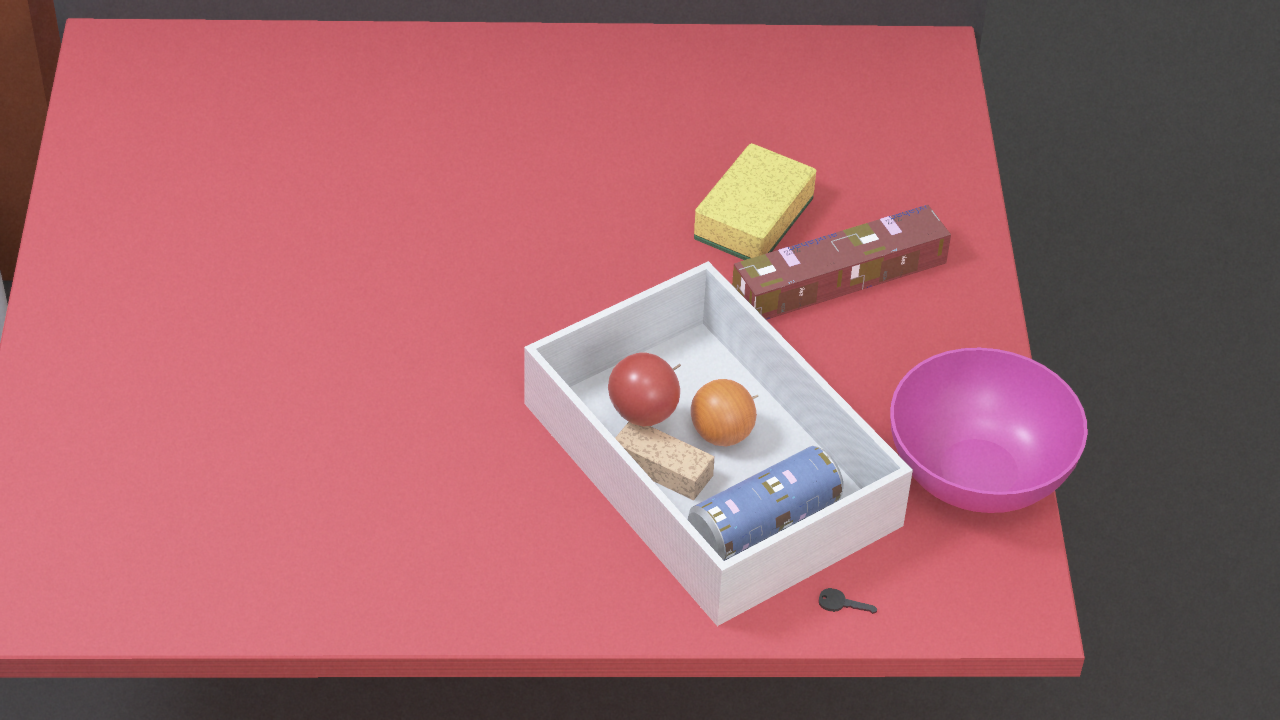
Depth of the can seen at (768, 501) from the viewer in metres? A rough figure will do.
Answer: 2.2
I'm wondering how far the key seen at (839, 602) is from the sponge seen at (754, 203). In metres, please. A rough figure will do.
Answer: 0.5
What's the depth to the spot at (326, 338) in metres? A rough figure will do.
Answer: 2.4
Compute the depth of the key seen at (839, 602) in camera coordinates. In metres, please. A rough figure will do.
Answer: 2.2
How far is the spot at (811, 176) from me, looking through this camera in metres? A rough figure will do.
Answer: 2.5
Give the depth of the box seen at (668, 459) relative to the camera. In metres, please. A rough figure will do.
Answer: 2.2
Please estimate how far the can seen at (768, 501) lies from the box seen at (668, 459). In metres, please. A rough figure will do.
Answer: 0.1
